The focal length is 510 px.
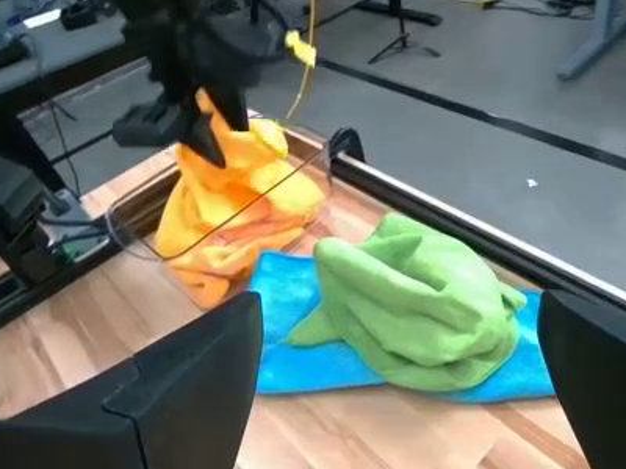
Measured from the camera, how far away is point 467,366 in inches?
16.63

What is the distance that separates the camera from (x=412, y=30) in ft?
10.487

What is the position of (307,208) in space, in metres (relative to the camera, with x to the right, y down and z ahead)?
(-0.005, -0.032, 0.624)

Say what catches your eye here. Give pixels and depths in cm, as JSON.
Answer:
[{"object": "green towel", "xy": [413, 296], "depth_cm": 42.1}]

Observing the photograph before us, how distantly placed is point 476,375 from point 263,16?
34.8 cm

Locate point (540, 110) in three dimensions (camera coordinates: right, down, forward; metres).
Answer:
(1.053, -0.575, 2.251)

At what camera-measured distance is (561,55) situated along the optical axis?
2.573 metres

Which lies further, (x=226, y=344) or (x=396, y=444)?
(x=396, y=444)

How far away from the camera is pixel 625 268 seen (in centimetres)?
152.4

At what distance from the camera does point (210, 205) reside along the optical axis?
566 mm

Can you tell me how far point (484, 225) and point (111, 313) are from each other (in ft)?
1.477

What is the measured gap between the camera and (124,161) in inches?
105.85

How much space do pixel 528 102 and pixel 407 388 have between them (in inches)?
87.76

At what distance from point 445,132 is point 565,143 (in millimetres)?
527

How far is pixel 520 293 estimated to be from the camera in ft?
1.498

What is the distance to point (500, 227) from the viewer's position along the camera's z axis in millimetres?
1780

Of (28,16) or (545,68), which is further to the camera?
(545,68)
